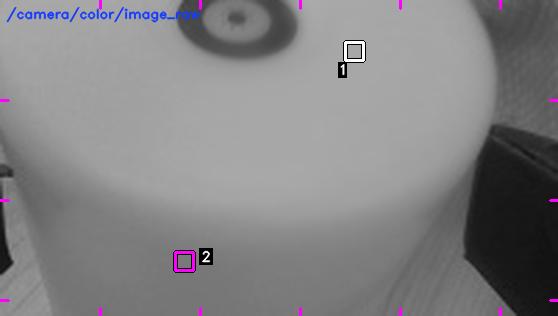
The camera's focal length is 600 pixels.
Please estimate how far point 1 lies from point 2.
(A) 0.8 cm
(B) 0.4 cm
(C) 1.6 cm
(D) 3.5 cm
D
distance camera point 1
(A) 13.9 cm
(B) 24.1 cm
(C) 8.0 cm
C
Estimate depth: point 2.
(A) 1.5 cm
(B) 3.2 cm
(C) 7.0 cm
C
